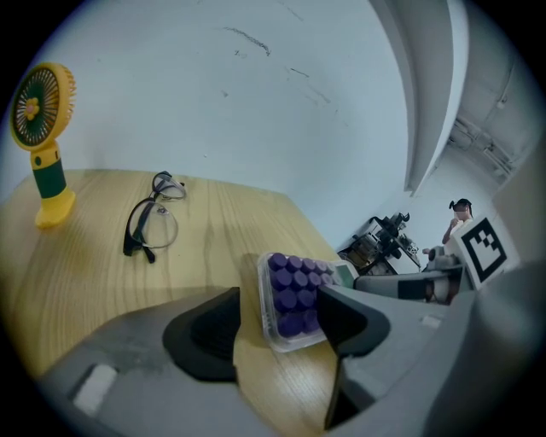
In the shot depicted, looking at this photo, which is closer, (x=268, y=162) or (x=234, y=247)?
(x=234, y=247)

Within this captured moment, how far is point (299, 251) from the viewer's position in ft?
0.62

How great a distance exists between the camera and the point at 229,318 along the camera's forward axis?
67 millimetres

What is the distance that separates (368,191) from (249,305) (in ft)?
2.75

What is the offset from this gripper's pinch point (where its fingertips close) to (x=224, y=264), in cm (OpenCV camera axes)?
(-5.7, -1.1, 0.6)

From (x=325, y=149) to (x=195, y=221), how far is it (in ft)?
1.10

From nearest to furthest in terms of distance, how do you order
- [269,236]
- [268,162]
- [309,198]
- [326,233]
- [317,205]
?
[269,236] → [268,162] → [309,198] → [317,205] → [326,233]

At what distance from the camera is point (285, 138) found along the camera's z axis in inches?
9.18

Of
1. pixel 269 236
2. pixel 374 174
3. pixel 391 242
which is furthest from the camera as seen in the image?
pixel 391 242

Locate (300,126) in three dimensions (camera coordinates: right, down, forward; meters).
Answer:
(0.052, -0.192, 0.228)

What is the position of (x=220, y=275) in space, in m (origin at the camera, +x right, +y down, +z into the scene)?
(-0.049, 0.049, 0.105)

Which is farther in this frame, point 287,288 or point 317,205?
point 317,205

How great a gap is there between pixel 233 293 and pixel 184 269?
0.05 meters

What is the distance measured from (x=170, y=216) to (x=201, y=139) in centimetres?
13.1

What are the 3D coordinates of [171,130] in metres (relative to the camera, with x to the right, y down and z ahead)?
(-0.149, -0.130, 0.132)

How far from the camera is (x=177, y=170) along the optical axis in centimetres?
17.4

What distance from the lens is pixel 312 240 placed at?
0.23 metres

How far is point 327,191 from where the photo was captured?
43.5cm

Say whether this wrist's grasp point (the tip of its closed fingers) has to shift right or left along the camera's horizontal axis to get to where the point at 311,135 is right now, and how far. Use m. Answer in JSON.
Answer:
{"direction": "right", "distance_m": 0.074}

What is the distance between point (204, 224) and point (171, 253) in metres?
0.05

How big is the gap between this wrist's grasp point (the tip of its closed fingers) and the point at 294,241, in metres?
0.10

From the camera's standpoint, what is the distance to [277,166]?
0.888ft

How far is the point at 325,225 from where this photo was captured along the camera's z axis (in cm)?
64.9

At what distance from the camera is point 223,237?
138mm

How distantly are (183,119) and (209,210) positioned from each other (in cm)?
14.1

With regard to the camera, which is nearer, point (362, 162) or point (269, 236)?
point (269, 236)

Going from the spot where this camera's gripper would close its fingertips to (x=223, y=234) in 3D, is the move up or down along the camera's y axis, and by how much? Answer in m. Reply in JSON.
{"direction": "up", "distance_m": 0.037}
